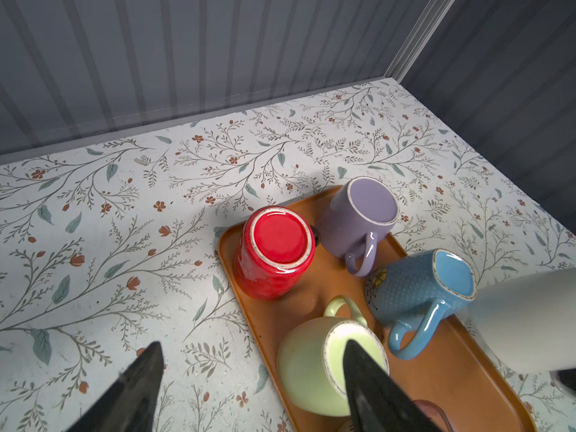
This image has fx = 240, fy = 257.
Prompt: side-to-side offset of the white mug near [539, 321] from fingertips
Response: Right: 10.4 in

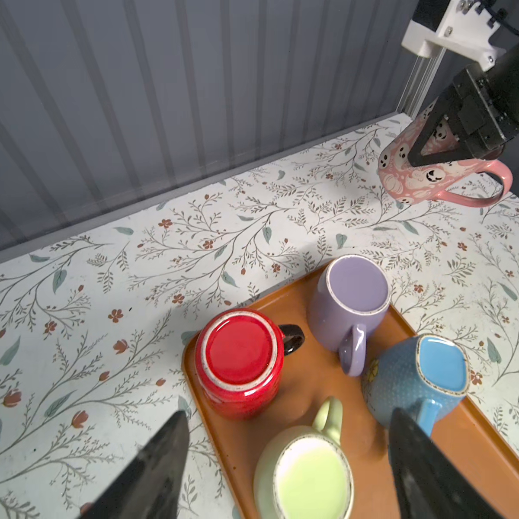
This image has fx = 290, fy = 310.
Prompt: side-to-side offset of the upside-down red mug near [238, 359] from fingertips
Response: Left: 1.7 in

